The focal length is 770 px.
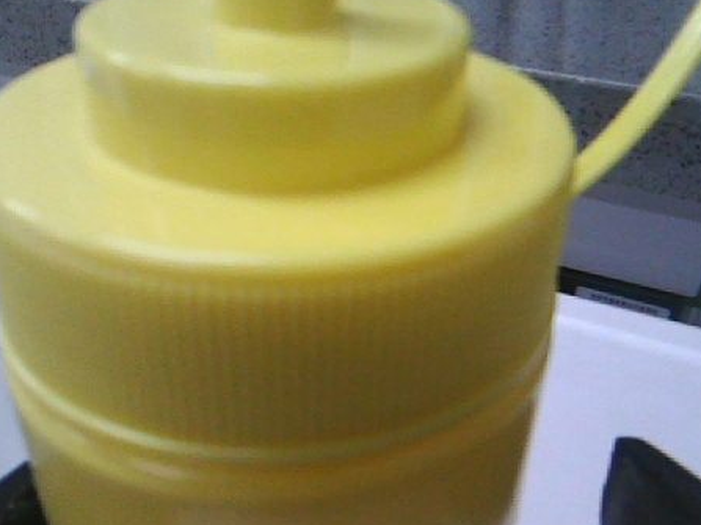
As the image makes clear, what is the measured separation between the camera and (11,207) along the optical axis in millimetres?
64

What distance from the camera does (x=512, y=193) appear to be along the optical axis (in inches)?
3.13

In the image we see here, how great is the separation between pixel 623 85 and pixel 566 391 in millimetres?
113

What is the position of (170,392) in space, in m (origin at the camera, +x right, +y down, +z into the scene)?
(-0.015, 0.011, 0.064)

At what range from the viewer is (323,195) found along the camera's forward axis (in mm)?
65

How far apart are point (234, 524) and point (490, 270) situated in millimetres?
33

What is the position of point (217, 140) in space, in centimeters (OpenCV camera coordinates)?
(-1.1, -1.0, 6.4)

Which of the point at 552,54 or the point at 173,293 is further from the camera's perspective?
the point at 552,54

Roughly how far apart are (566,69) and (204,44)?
253 millimetres

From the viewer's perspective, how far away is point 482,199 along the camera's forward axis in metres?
0.074

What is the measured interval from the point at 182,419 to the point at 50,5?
1.180 ft

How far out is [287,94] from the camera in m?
0.063

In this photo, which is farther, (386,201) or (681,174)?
(681,174)

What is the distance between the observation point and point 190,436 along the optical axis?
2.59 inches

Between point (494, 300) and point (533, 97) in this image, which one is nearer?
point (494, 300)

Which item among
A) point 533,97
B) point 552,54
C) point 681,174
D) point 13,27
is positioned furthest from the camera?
point 13,27

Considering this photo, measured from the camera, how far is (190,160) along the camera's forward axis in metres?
0.065

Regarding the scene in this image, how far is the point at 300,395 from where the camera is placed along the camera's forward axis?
0.063 meters

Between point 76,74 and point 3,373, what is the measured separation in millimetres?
177

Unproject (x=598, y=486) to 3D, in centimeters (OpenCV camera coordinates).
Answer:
(8.0, 7.2, 24.9)

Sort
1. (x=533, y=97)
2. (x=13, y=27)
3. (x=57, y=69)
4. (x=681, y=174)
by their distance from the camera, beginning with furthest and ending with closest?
(x=13, y=27) > (x=681, y=174) > (x=533, y=97) > (x=57, y=69)

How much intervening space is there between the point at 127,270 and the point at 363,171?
0.021 meters

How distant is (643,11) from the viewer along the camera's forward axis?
364mm
